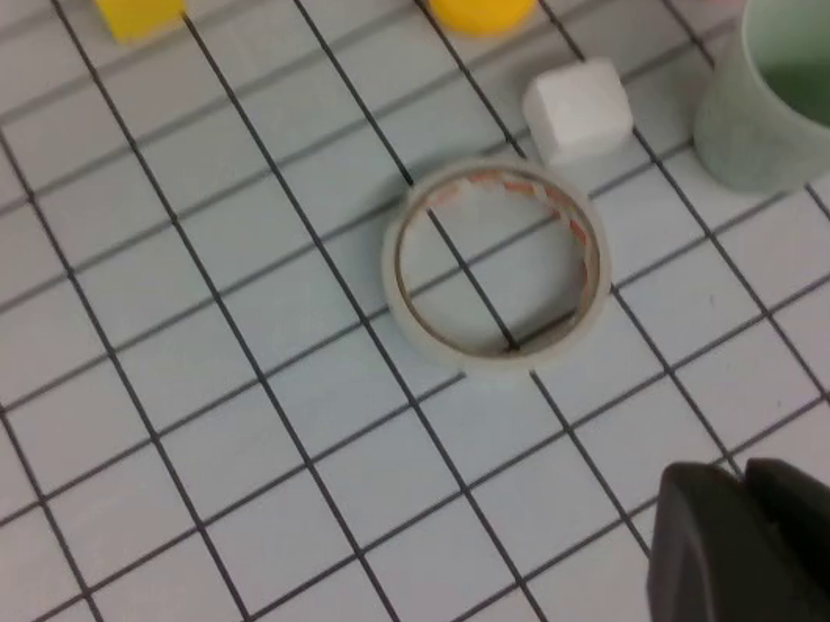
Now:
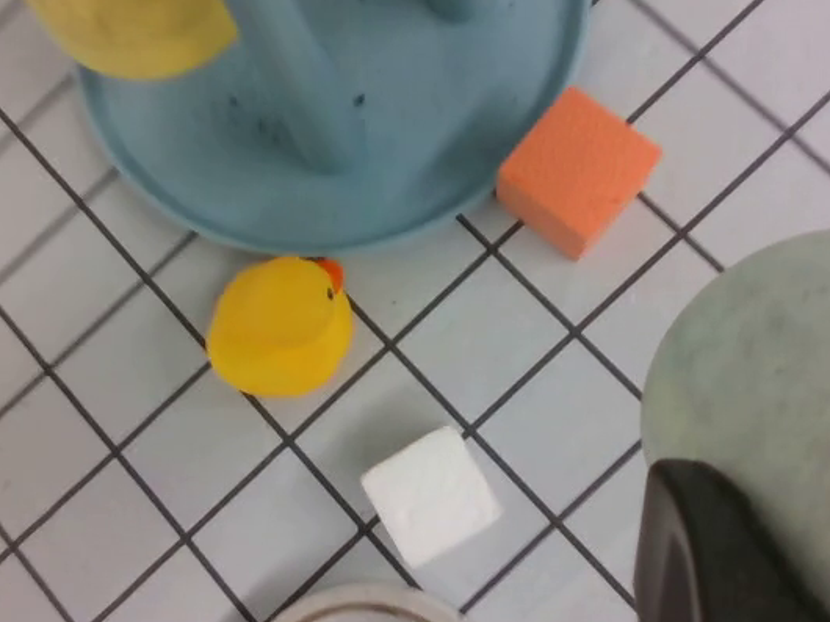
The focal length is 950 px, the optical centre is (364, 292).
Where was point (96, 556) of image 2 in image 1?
[297, 117]
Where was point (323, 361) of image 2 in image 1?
[513, 5]
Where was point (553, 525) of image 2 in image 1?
[654, 162]
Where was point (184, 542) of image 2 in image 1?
[368, 122]
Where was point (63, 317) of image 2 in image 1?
out of view
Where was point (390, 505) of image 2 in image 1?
[557, 100]
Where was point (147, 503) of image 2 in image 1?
[345, 90]
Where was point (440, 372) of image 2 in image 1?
[590, 48]
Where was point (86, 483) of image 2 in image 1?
[299, 66]
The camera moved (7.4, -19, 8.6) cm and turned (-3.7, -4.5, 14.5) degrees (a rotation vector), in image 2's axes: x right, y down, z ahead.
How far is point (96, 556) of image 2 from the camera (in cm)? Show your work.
Match in image 1: (297, 117)
Lens distortion: small
Without the rotation = (297, 117) rotated by (3.7, 4.5, -14.5) degrees = (321, 68)
Disparity in y = 68 - 556 = -488 px
Pixels from centre = 68 - 292 = -224 px
Depth = (focal length × move down - pixels from centre × move ahead) / disparity = (950 × (-19) - (-224) × 8.6) / (-488) = (-18050 - (-1926.4)) / (-488) = -16123.6 / (-488) = 33.0 cm
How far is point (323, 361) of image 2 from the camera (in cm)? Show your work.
Match in image 1: (513, 5)
Lens distortion: small
Without the rotation = (513, 5) rotated by (3.7, 4.5, -14.5) degrees = (506, -106)
Disparity in y = -106 - 361 = -467 px
Pixels from centre = -106 - 292 = -398 px
Depth = (focal length × move down - pixels from centre × move ahead) / disparity = (950 × (-19) - (-398) × 8.6) / (-467) = (-18050 - (-3422.8)) / (-467) = -14627.2 / (-467) = 31.3 cm
